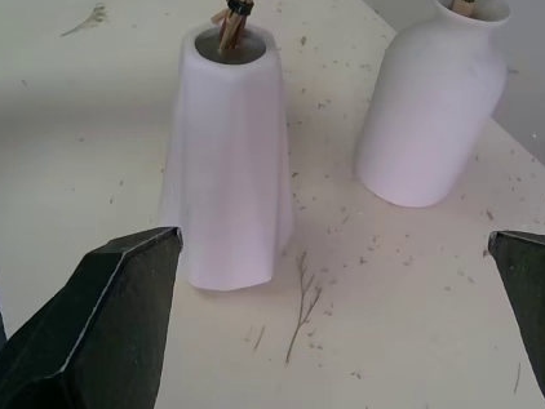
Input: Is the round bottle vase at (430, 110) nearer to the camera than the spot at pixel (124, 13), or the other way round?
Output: the round bottle vase at (430, 110)
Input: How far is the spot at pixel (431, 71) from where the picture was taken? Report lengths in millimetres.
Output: 284 millimetres
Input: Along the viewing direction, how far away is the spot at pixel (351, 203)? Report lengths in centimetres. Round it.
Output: 36 centimetres
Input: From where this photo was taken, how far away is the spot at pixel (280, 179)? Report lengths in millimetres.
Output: 260 millimetres
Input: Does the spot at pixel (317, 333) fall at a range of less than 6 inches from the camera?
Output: no
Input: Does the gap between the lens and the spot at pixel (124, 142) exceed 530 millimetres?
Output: no
